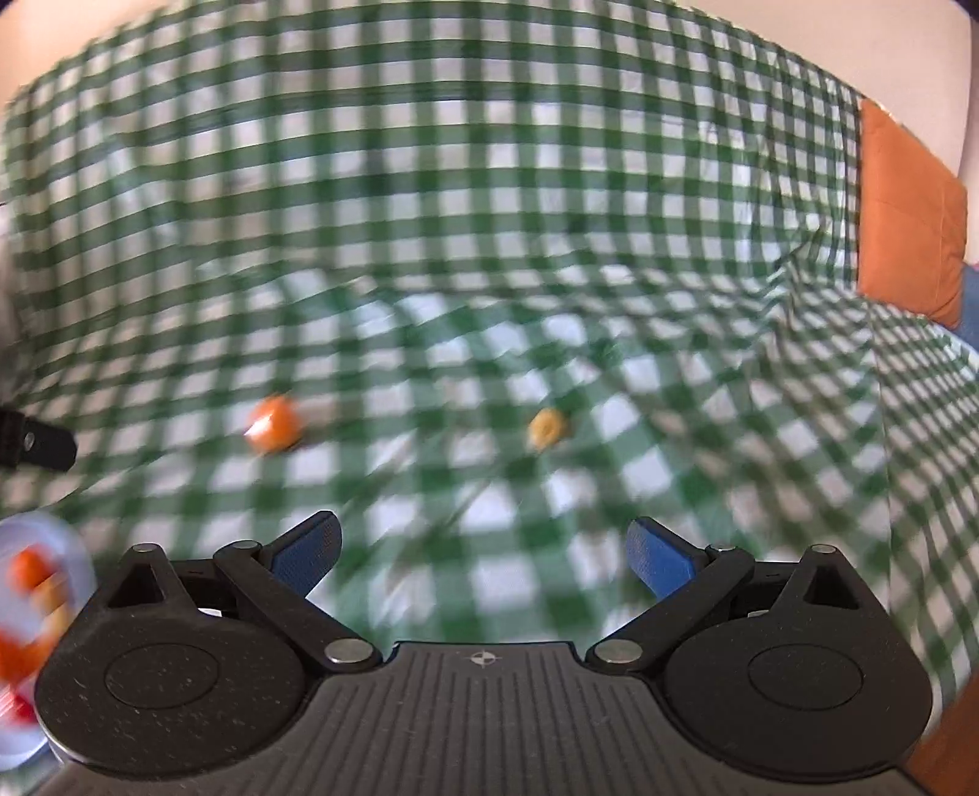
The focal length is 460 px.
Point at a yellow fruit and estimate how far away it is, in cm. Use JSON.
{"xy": [547, 428], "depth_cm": 33.7}
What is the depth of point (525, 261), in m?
0.51
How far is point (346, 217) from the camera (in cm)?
47.5
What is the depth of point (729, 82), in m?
0.47
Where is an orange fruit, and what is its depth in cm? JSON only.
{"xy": [275, 424], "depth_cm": 30.5}
